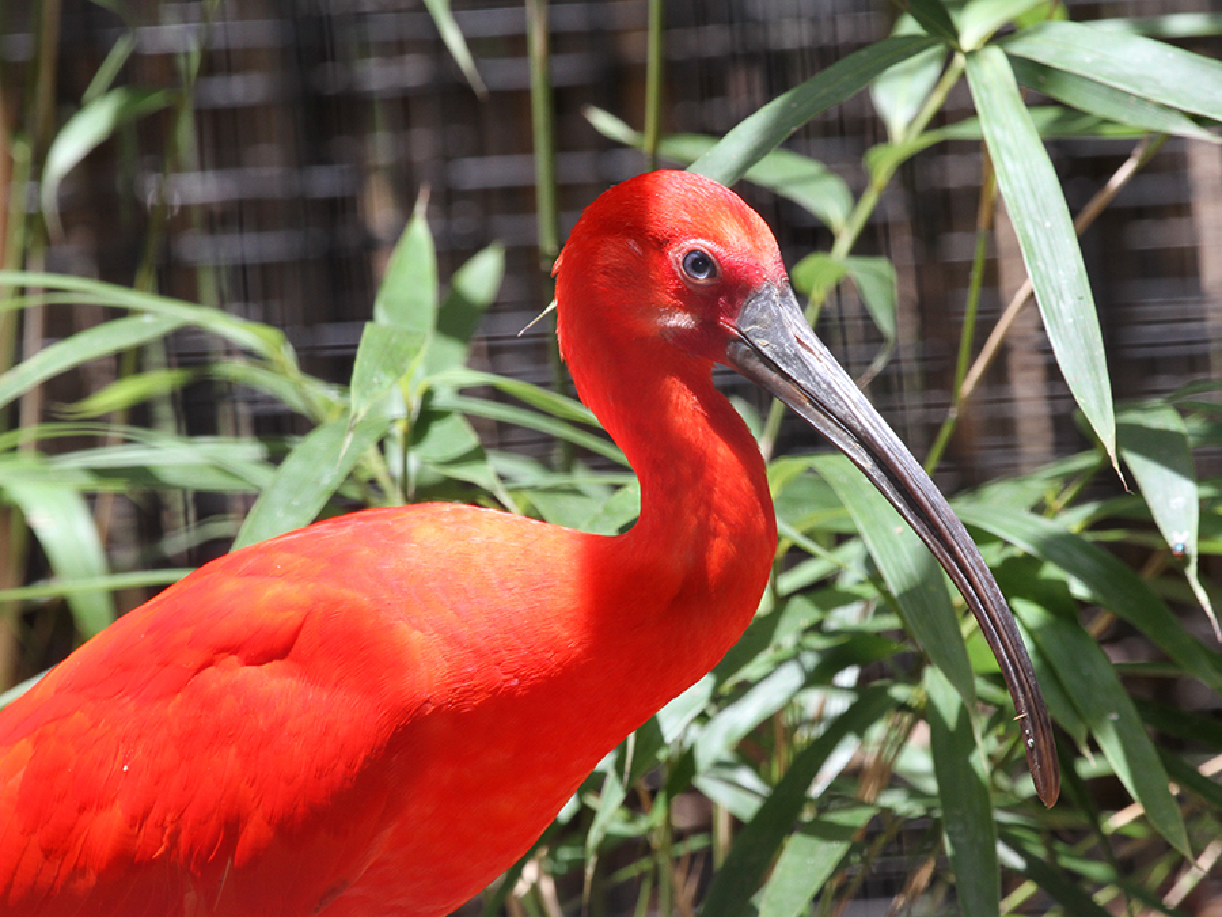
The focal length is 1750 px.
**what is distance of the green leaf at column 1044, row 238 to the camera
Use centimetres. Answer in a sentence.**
The depth of the green leaf at column 1044, row 238 is 50.6 centimetres.

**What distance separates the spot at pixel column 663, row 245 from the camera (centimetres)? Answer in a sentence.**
In camera coordinates, the spot at pixel column 663, row 245 has a depth of 47.9 centimetres.

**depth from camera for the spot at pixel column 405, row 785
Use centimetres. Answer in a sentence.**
From the viewpoint of this photo, the spot at pixel column 405, row 785 is 47.3 centimetres away.

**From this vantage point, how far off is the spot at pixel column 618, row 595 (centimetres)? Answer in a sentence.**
The z-distance from the camera to the spot at pixel column 618, row 595 is 47.5 centimetres.

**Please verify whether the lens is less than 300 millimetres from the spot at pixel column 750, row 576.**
no

